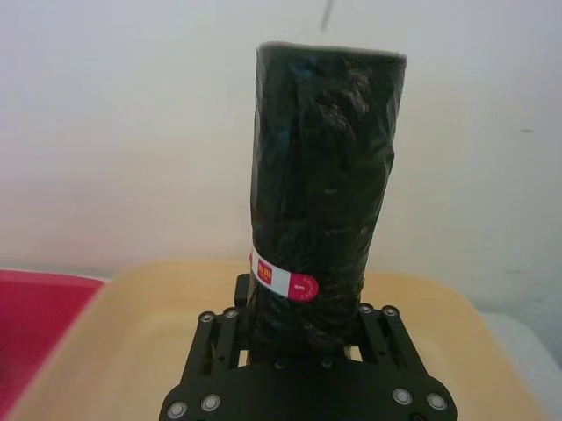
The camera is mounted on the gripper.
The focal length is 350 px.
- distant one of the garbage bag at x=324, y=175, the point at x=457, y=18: the point at x=457, y=18
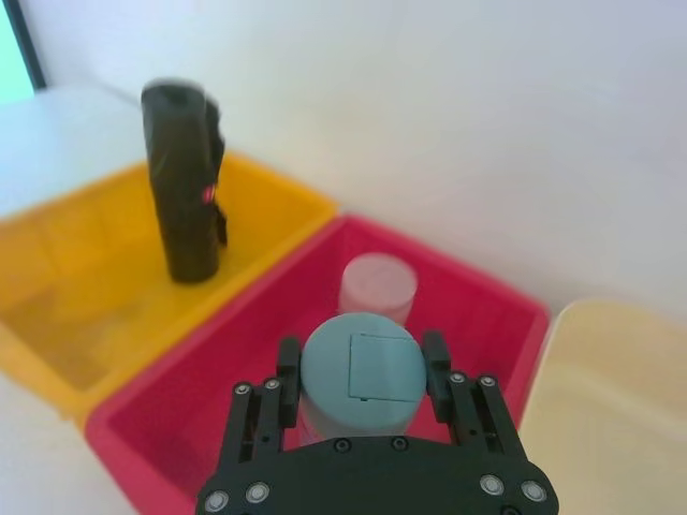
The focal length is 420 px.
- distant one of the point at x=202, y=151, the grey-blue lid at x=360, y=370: the point at x=202, y=151
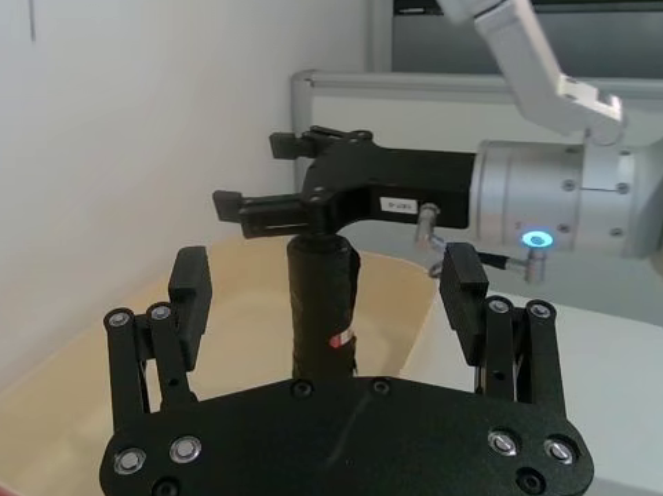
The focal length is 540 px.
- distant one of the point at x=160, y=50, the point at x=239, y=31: the point at x=239, y=31
